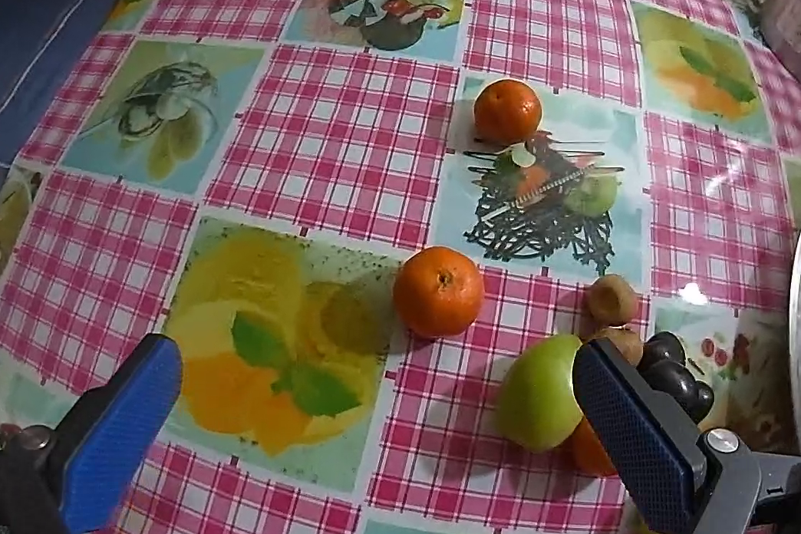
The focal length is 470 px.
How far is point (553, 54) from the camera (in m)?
0.29
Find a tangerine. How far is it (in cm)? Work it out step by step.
Position in the image: (437, 291)
Opposite edges: (393, 293), (485, 293)
Apparent size = 485 - 393 = 92 px
Physical size ≈ 4.0 cm
Distance = focal length * physical size / apparent size = 470 * 4.0 / 92 = 20.4 cm
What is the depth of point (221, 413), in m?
0.20
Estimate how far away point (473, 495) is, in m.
0.18
